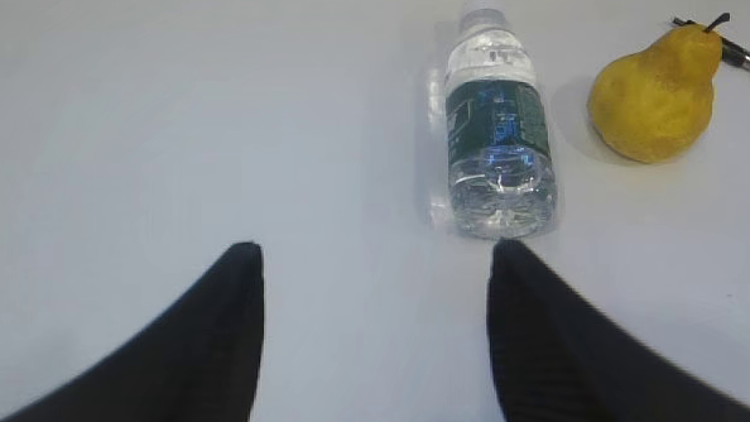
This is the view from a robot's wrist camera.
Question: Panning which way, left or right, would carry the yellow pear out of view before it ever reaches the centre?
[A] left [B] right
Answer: A

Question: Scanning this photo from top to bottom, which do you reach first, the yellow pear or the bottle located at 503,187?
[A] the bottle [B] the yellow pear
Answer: B

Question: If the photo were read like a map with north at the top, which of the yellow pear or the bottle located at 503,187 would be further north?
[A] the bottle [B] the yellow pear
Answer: B

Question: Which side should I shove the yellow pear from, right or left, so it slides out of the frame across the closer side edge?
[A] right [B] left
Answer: B

